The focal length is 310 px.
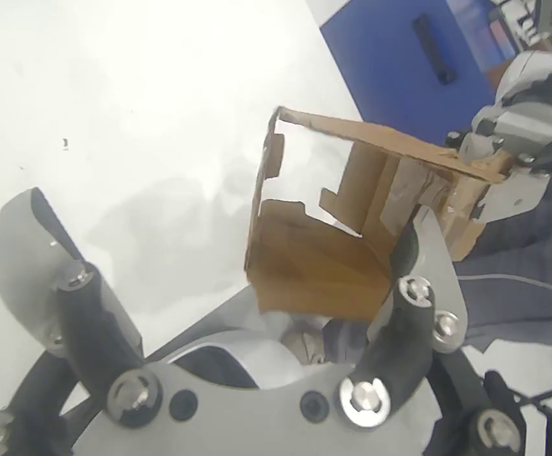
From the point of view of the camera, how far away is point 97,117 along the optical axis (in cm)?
29.0

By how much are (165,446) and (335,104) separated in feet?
1.936

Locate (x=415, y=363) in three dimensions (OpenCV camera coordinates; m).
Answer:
(0.031, 0.030, 0.073)

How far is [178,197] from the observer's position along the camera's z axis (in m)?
0.332

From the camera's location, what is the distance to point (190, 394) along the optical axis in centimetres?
6.5

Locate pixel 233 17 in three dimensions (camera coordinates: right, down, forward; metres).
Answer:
(-0.066, -0.328, 0.443)

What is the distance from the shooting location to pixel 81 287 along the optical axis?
0.255ft

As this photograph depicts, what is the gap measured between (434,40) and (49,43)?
2.055ft

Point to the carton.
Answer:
(317, 265)

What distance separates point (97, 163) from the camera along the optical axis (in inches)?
11.16

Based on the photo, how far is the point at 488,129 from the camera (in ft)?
0.709

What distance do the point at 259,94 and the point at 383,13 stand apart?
37.9 centimetres

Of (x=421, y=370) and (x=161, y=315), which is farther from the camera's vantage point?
(x=161, y=315)

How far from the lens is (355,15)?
24.98 inches

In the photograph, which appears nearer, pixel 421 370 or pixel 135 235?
pixel 421 370

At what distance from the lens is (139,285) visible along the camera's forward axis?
291mm

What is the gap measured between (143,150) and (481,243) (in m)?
0.852

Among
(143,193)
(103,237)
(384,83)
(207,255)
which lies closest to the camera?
(103,237)
